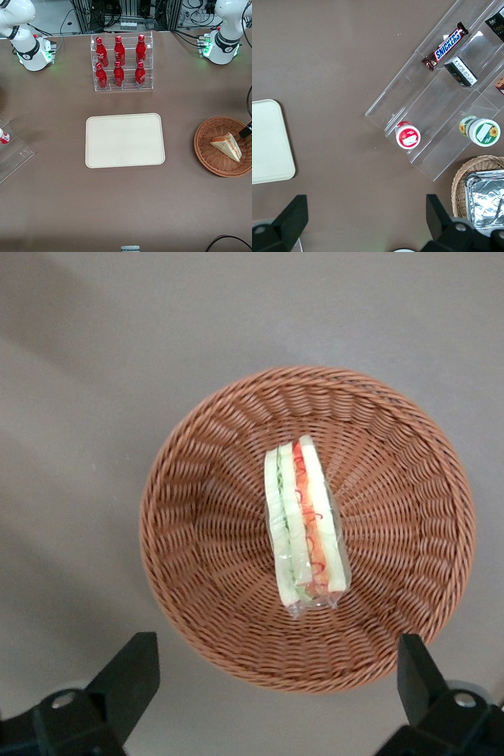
(1) Looking at the gripper, is the basket at column 205, row 567 off to its left or its right? Reply in plain English.
Solution: Left.
(2) Robot, how far are your fingertips from the sandwich at column 305, row 522? Reply in plain English.
Solution: Distance is 5.9 inches.
(3) how far ahead along the gripper direction is the basket at column 205, row 567
Reply in plain English.
Solution: I'd say 9.4 inches.
